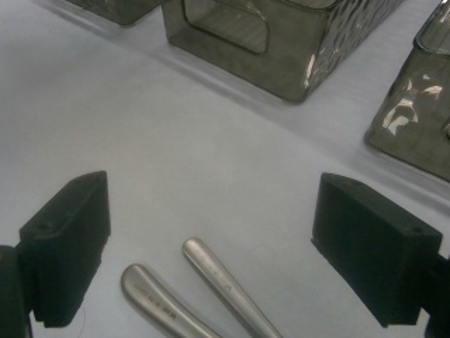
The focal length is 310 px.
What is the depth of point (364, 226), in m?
0.077
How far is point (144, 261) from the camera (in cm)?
18.1
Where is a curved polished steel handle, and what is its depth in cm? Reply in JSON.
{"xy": [144, 290], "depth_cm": 16.6}
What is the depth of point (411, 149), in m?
0.190
